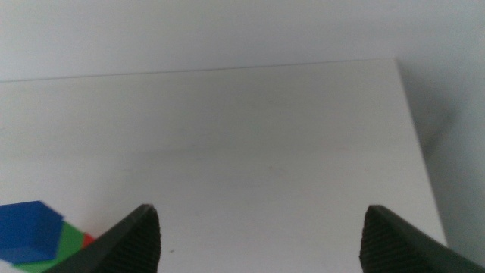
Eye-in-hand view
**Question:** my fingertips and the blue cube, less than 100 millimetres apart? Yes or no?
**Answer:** no

